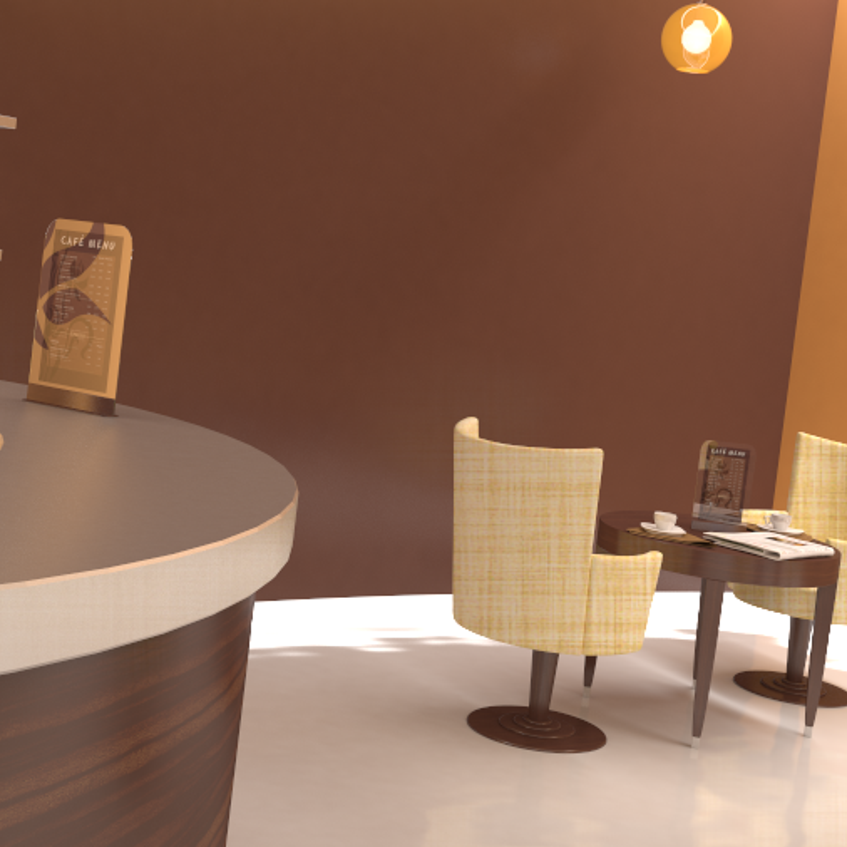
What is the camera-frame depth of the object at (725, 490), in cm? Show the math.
Edges: (717, 441), (705, 529)
Actual size parallel to the image plane ≈ 32.8 cm
Size in pixels = √((717 − 705)² + (529 − 441)²) = 89 px
Focal length ≈ 1480 px
Depth = focal length × actual size / size in pixels = 1480 × 32.8 / 89 = 545.4 cm
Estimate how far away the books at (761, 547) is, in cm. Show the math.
Edges: (708, 531), (828, 556)
Actual size parallel to the image plane ≈ 43.1 cm
Size in pixels = √((828 − 708)² + (556 − 531)²) = 123 px
Depth = focal length × actual size / size in pixels = 1480 × 43.1 / 123 = 518.6 cm
